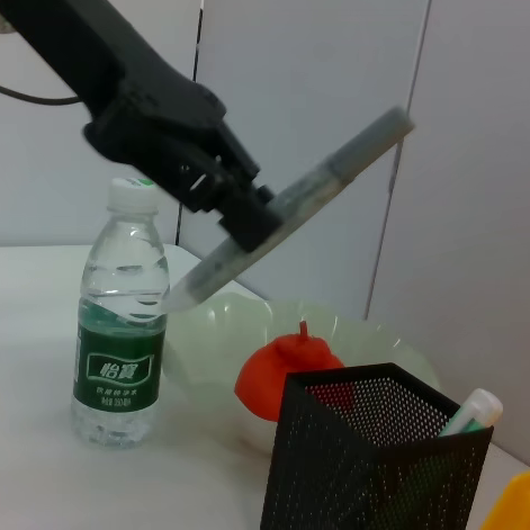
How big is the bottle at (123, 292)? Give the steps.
Actual size ≈ 17.8 cm
Edges: (113, 445), (132, 179)
Apparent size = √((132 - 113)² + (445 - 179)²) = 267 px
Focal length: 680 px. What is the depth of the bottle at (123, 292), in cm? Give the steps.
Depth = focal length × actual size / apparent size = 680 × 17.8 / 267 = 45.3 cm
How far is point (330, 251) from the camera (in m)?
0.692
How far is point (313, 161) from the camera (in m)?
0.710
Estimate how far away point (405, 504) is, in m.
0.305
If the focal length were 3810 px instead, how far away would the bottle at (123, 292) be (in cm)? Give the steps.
Depth = focal length × actual size / apparent size = 3810 × 17.8 / 267 = 254.0 cm
